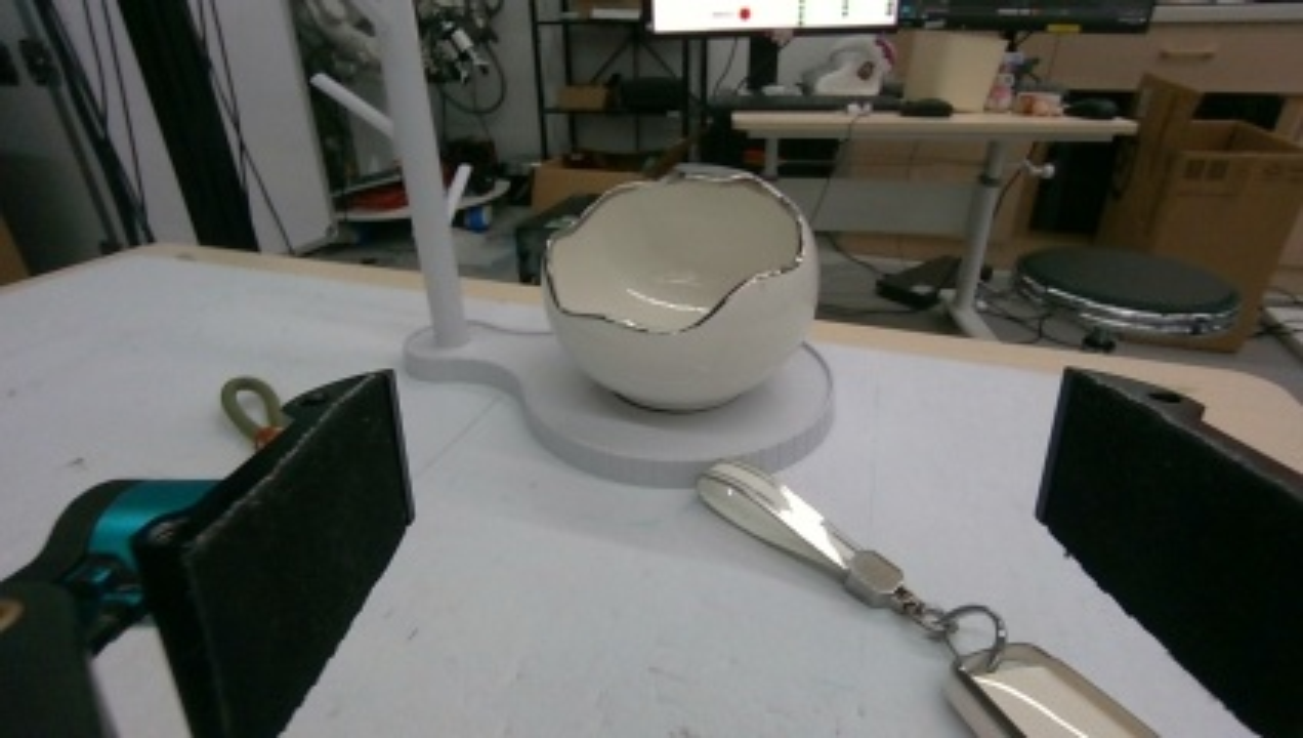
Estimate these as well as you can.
Operator: For the silver keychain to be deleted by the crop, which half of the frame should be trimmed off, right or left? Return JSON.
Robot: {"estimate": "right"}
Operator: Rotate the picture 90 degrees clockwise: which edge, top or bottom, is the silver keychain now closer to? Return JSON.
Robot: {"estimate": "bottom"}
